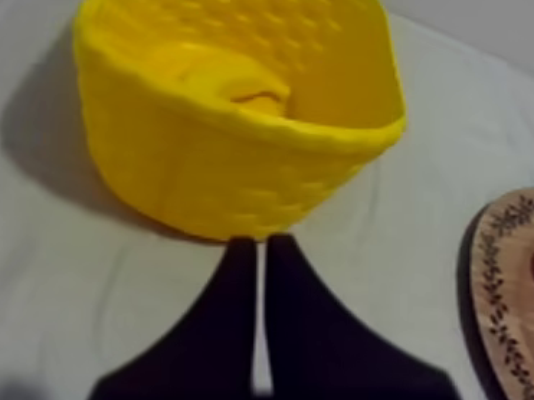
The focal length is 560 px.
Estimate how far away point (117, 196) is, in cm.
35.9
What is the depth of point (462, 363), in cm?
34.2
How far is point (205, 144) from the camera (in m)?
0.27
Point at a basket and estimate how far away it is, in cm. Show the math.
Pixel: (225, 169)
Edges: (77, 19), (379, 153)
Apparent size = √((379 - 77)² + (153 - 19)²) = 330 px
Physical size ≈ 17.4 cm
Depth = focal length × physical size / apparent size = 560 × 17.4 / 330 = 29.5 cm
